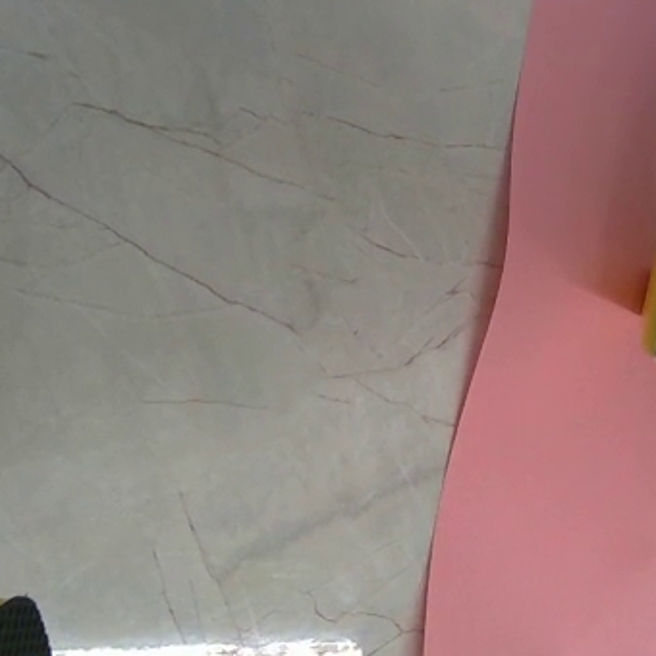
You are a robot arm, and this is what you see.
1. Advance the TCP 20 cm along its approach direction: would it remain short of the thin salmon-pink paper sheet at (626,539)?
No
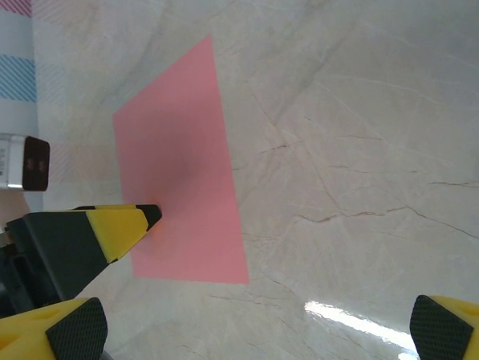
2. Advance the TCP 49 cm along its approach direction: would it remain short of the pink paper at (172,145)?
No
